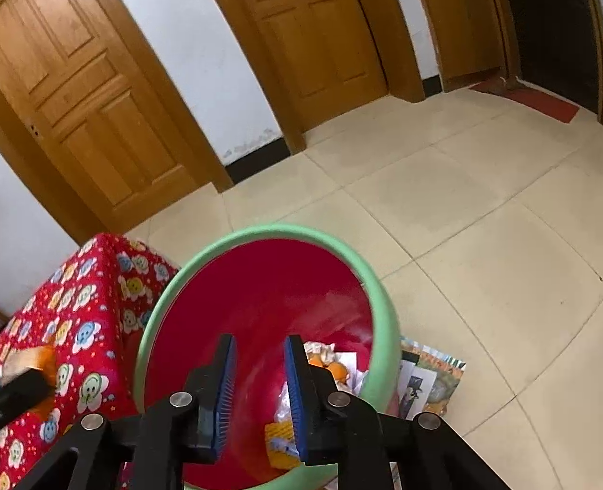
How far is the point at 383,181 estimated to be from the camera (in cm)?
117.8

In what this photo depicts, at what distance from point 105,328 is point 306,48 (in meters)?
1.76

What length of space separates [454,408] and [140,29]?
1735 millimetres

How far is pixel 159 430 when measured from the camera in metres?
0.06

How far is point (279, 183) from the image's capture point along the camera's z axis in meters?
1.41

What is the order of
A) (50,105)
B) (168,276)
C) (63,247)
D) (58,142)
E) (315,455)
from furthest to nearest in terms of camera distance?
(63,247) → (58,142) → (50,105) → (168,276) → (315,455)

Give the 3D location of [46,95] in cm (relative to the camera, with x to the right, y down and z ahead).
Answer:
(-134.4, -87.3, 100.0)

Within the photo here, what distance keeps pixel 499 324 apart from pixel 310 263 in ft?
2.09

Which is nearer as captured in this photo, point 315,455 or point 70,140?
point 315,455

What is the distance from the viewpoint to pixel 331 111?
175.0 centimetres

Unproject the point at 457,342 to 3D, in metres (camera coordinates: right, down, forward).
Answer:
(0.397, 0.230, 0.633)

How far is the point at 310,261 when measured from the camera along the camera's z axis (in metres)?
0.28

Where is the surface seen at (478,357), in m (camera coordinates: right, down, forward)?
(0.438, 0.257, 0.586)

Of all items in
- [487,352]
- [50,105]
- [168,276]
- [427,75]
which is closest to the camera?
[168,276]

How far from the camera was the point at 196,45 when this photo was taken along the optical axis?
106.6cm

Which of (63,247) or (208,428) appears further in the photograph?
(63,247)

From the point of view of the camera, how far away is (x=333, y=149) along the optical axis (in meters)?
1.49

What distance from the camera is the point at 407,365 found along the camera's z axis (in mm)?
377

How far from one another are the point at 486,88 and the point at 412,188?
1330 millimetres

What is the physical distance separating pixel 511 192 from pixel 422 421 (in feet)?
3.81

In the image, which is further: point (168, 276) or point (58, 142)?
point (58, 142)

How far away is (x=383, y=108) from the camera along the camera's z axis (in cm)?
167.3

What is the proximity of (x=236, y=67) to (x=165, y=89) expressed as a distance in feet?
1.16
